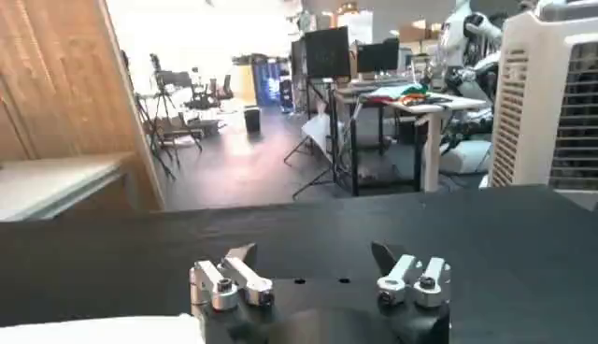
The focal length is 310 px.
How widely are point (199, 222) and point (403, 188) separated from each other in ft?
6.988

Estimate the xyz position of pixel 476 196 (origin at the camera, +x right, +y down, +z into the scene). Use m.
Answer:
(0.332, 0.039, 0.573)

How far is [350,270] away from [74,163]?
1.201 meters

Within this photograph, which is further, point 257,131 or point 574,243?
point 257,131

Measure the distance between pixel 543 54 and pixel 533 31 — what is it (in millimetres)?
92

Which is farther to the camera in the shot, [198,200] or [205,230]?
[198,200]

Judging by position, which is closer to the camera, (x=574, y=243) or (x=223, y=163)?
(x=574, y=243)

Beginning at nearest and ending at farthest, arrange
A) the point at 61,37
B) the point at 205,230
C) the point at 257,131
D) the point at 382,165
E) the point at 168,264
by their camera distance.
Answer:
the point at 168,264
the point at 205,230
the point at 61,37
the point at 382,165
the point at 257,131

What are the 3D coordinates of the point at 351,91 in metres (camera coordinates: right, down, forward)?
(0.435, -0.733, 2.625)

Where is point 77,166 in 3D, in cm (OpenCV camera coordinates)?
(-80.7, -3.4, 108.3)

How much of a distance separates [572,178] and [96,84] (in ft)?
5.873

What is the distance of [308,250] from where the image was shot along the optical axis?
46.9cm

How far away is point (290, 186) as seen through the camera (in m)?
2.858

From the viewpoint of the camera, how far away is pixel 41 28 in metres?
1.176

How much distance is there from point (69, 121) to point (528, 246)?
5.289ft

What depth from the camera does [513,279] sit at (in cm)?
36.8

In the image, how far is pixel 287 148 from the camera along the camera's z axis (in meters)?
4.096

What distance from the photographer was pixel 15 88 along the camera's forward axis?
1.257 meters

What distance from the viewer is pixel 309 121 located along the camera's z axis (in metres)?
3.414

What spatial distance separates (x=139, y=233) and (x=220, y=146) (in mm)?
4169

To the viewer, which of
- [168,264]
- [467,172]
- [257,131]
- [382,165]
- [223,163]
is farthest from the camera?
[257,131]

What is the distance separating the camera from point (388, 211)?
1.817ft

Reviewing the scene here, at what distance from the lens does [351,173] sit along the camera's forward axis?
2390 mm
